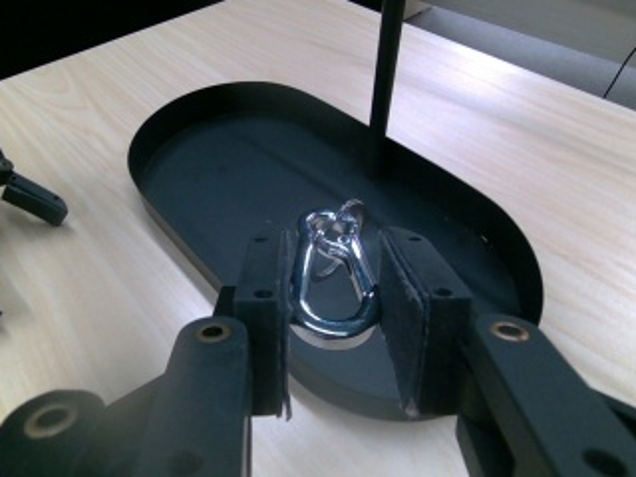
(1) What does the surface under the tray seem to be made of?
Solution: It seems to be light wood or a wood-look laminate.
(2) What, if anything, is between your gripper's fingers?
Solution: A shiny silver carabiner-style clip
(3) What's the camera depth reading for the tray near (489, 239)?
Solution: 28 cm
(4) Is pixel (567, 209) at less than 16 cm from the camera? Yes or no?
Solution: No
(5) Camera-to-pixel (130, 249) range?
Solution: 28 cm
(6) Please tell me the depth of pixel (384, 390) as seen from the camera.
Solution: 22 cm
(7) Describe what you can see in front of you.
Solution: My two dark gripper fingers are on either side of a shiny silver clip, above a dark oval tray with a raised rim and an upright post. The tray sits on a pale surface with a wood grain. Part of another dark object pokes in at the left edge.
